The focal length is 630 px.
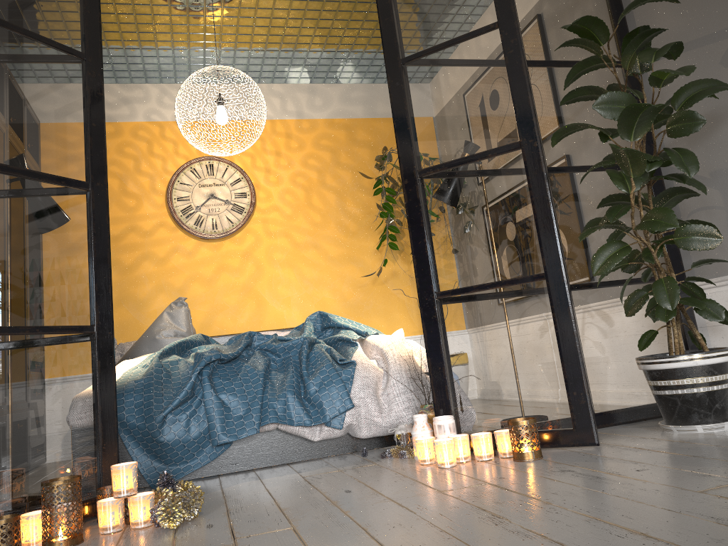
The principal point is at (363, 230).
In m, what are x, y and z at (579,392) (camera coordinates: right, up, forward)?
(0.81, -0.61, 2.37)

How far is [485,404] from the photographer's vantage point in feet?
8.40

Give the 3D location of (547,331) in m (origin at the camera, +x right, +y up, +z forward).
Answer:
(0.72, -0.40, 2.47)

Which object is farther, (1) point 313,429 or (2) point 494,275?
(1) point 313,429

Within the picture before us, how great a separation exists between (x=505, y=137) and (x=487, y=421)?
117cm

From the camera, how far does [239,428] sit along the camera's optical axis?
2.75 meters

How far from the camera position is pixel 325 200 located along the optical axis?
5558mm

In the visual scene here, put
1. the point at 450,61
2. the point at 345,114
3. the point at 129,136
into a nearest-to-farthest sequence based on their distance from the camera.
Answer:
1. the point at 450,61
2. the point at 129,136
3. the point at 345,114

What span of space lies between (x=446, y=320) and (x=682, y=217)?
4.49 feet

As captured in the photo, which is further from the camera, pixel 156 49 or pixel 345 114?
pixel 345 114

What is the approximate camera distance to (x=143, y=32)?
462 cm

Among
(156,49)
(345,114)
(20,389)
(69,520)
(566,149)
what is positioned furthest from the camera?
(345,114)

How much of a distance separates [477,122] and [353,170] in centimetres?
303

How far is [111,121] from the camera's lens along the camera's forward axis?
5.25 metres

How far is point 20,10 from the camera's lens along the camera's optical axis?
7.70 ft

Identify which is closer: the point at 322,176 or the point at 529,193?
the point at 529,193

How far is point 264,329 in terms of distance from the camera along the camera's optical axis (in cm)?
516

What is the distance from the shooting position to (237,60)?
17.0 feet

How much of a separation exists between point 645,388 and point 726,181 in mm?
1016

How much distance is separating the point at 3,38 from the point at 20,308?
0.98 metres

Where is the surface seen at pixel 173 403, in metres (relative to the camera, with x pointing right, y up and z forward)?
(-0.83, -0.75, 2.72)

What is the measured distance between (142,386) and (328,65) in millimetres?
3481

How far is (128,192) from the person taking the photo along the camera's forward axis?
5.14 metres
